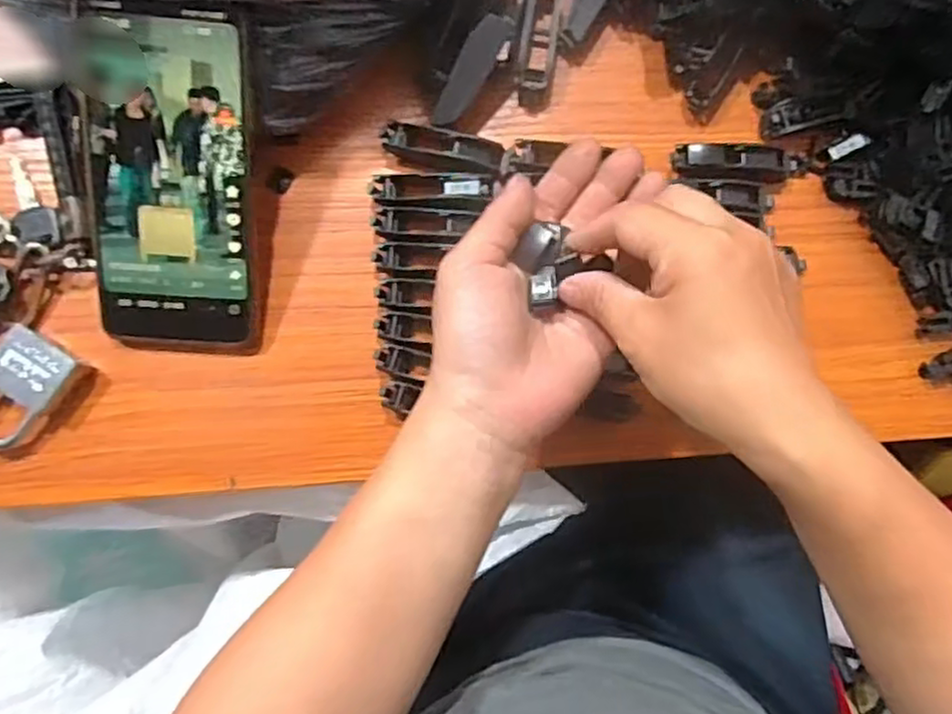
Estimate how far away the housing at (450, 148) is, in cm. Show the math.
Edges: (379, 137), (505, 156)
Real span ≈ 7.0 cm
Span in the image = √((505 − 379)² + (156 − 137)²) = 127 px
Focal length ≈ 720 px
Depth = focal length × real span / span in the image = 720 × 7.0 / 127 = 39.7 cm
